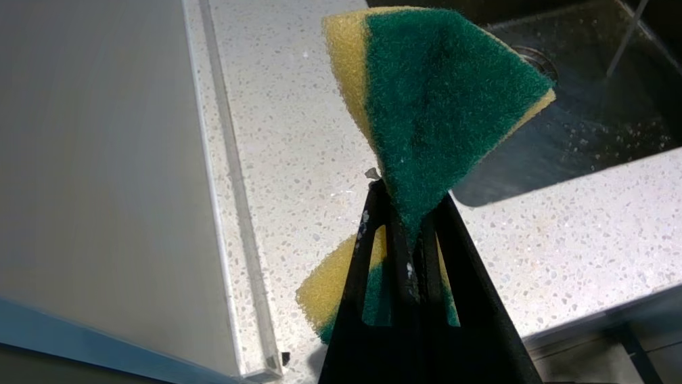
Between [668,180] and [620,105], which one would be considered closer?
[668,180]

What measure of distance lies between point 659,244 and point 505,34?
1.621 feet

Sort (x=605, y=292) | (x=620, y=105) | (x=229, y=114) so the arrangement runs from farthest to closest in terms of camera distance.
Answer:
(x=620, y=105)
(x=229, y=114)
(x=605, y=292)

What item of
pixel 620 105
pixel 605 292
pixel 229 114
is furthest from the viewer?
pixel 620 105

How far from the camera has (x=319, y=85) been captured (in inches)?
16.11

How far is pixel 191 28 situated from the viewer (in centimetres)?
44.4

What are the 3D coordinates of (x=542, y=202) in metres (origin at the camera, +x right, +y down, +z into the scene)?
(0.155, 0.008, 0.331)

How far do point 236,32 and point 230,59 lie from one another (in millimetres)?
37

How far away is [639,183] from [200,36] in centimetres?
41.3

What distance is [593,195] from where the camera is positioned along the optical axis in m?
0.331

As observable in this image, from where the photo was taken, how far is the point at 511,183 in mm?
576

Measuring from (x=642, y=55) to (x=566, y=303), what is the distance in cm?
56.3

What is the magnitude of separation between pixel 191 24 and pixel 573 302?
0.418 m

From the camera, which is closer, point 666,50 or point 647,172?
point 647,172

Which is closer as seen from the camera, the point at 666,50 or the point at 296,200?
the point at 296,200

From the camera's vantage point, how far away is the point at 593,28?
27.28 inches

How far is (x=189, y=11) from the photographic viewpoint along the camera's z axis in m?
0.455

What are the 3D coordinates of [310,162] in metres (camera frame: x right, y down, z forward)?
(-0.025, -0.024, 0.365)

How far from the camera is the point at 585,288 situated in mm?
292

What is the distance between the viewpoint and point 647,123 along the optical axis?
0.601 metres

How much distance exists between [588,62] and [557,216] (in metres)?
0.455

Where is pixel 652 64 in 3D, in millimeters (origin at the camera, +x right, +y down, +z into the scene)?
(476, -196, 648)

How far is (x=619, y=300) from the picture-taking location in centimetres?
28.6
